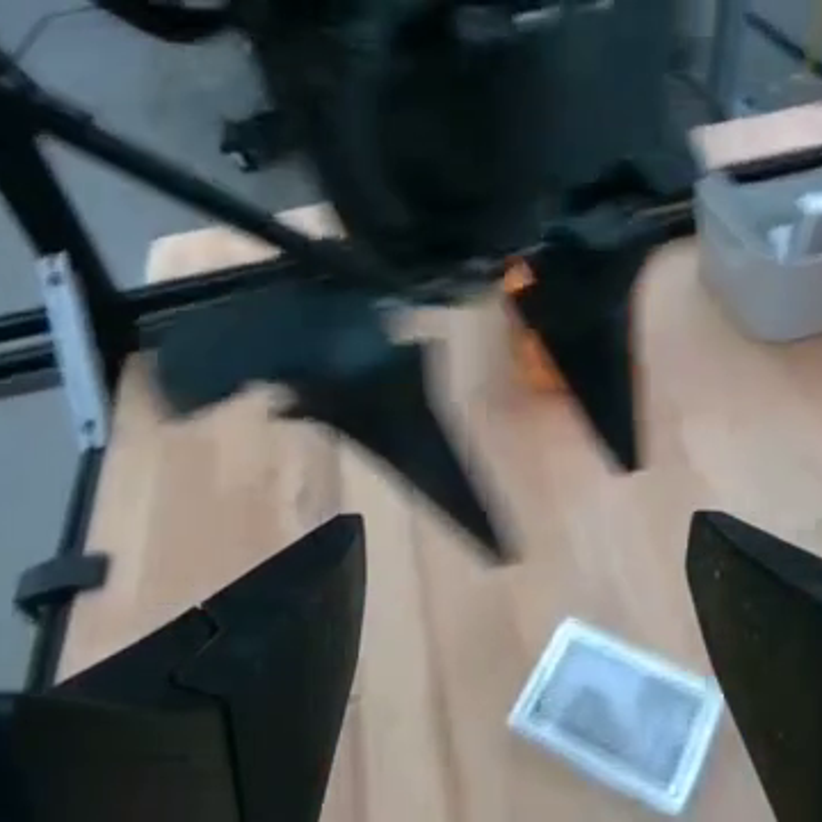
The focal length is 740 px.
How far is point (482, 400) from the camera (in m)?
0.553
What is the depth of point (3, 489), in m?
1.680
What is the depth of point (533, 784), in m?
0.365
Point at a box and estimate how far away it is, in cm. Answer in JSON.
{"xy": [617, 702], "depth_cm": 37.2}
